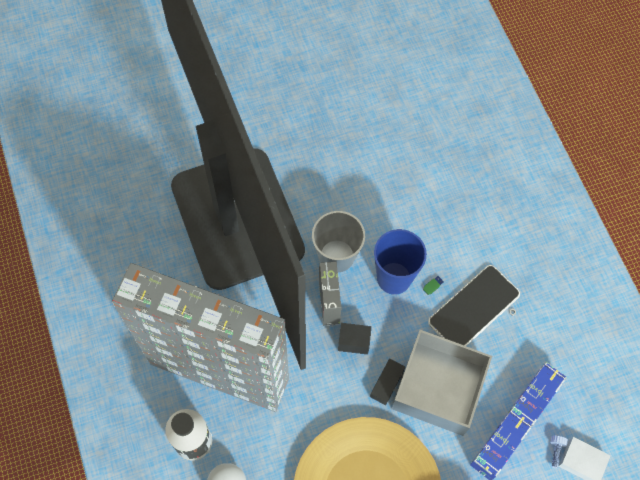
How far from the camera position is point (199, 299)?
1.145m

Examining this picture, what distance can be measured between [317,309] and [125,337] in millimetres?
303

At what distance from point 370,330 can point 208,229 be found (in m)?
0.315

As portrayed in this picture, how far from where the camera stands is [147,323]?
118.0 centimetres

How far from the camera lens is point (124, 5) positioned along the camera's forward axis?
1.680m

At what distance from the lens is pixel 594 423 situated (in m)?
1.398

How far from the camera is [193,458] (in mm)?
1355

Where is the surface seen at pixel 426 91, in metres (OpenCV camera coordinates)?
(0.186, -0.260, 1.618)

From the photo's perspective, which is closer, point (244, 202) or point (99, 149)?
point (244, 202)

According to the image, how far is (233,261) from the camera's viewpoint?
1481mm

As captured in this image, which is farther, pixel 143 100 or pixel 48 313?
pixel 143 100

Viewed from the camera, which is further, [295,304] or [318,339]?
[318,339]

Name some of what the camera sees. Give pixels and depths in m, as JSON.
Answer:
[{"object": "monitor", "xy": [237, 183], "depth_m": 1.254}, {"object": "cup", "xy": [398, 260], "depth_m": 1.480}]

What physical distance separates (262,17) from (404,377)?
71.8cm

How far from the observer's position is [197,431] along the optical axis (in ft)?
4.199

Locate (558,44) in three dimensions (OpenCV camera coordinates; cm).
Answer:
(63.0, -51.6, 244.4)

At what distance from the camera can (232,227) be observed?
1.477 metres

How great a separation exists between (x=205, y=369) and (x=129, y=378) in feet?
0.572
